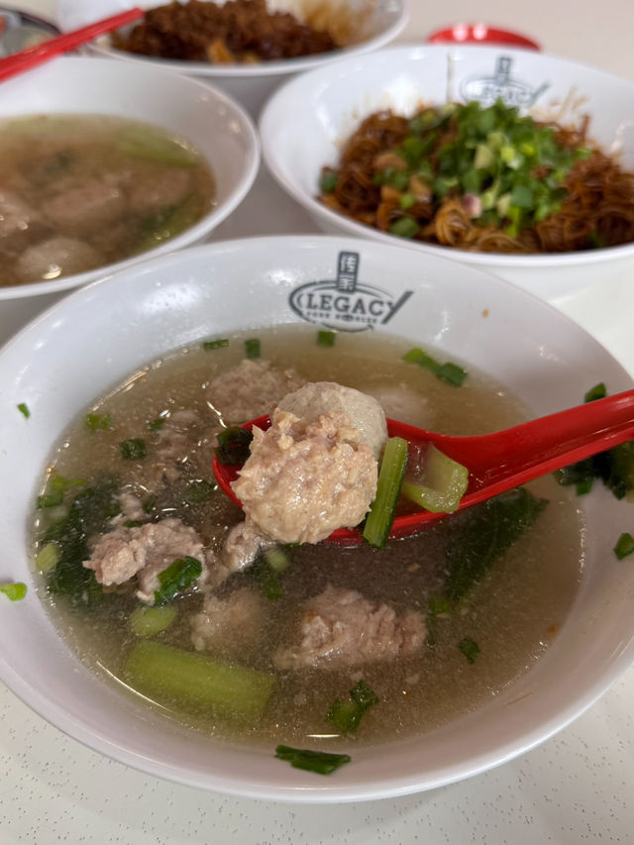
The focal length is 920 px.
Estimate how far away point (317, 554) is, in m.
0.24
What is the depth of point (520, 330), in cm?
26.0
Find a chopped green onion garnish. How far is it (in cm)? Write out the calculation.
Position in the image: (386, 492)
Edges: (373, 546), (399, 437)
Apparent size = √((399 − 373)² + (546 − 437)²) = 112 px
Actual size ≈ 2.7 cm
Distance = focal length × actual size ÷ apparent size = 920 × 2.7 ÷ 112 = 22.2 cm
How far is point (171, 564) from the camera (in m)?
0.22
